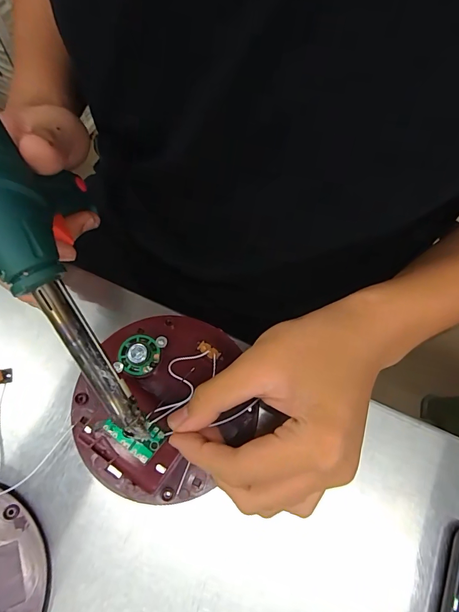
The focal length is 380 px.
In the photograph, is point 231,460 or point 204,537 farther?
point 204,537

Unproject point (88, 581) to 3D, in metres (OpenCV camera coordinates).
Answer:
(-0.084, 0.164, 0.218)

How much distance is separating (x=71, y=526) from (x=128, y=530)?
1.35 inches

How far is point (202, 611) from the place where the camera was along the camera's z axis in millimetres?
215

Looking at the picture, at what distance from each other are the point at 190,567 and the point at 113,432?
0.313ft

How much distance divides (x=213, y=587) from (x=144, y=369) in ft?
0.457

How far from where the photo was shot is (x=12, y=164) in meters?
0.184

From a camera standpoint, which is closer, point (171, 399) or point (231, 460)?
point (231, 460)

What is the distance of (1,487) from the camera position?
8.80 inches

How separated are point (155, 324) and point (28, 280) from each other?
107 millimetres

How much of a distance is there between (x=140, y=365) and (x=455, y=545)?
23.4cm

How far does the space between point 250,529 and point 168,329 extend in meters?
0.142

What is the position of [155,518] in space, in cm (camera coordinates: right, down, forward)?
(-4.7, 13.7, 23.5)

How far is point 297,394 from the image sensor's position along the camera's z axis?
19.4 centimetres

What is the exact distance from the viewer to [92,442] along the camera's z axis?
227 mm

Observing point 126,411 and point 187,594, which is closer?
point 126,411

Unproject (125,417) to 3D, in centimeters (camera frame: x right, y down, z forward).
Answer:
(-5.4, 5.9, 19.5)

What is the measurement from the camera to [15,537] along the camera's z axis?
21.5cm

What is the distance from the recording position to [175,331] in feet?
0.888

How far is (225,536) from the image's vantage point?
0.230 m

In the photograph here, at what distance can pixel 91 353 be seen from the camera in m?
0.191
